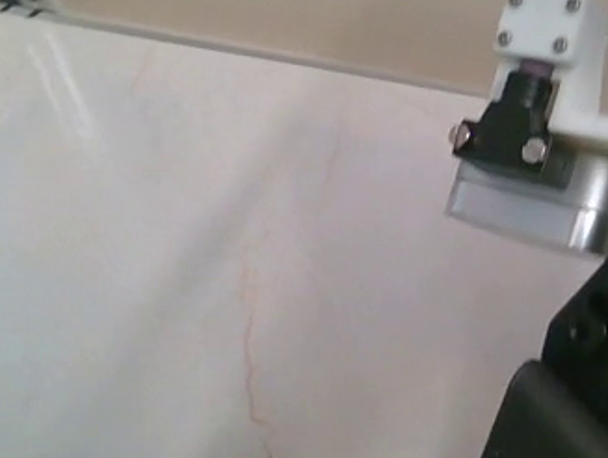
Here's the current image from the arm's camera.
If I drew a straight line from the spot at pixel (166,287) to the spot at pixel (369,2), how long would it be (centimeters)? Roughly 28.6 cm in a straight line.
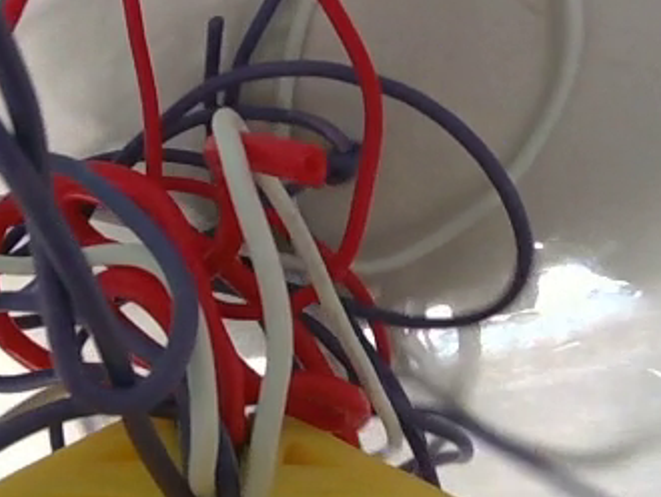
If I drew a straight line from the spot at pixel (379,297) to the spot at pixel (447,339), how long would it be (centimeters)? Roughly 1.1 cm in a straight line.
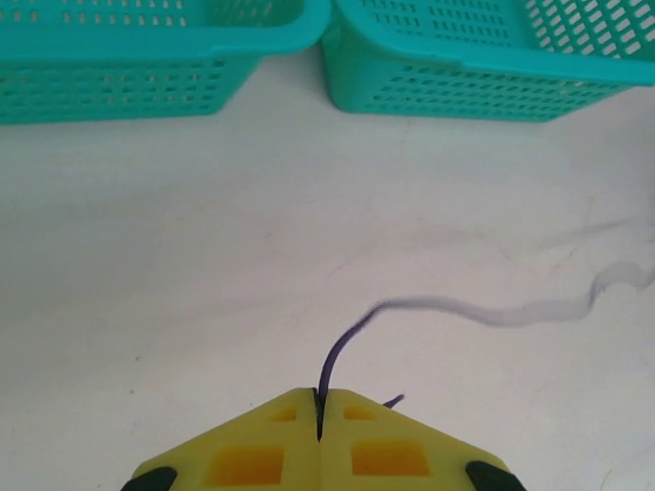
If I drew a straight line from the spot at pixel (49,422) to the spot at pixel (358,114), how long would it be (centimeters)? Roughly 26.2 cm in a straight line.
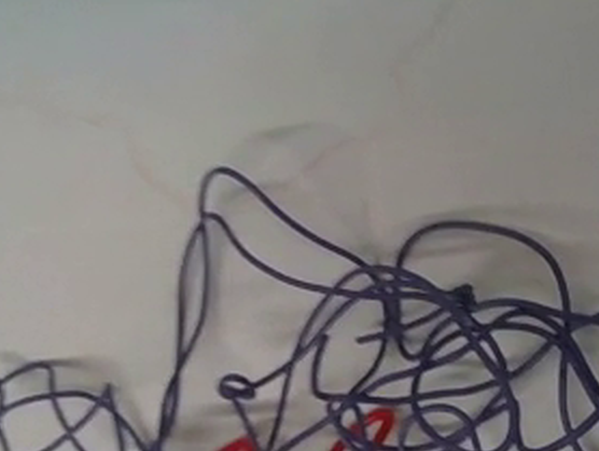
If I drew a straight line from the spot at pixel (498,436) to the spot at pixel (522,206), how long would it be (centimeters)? Roughly 5.6 cm in a straight line.
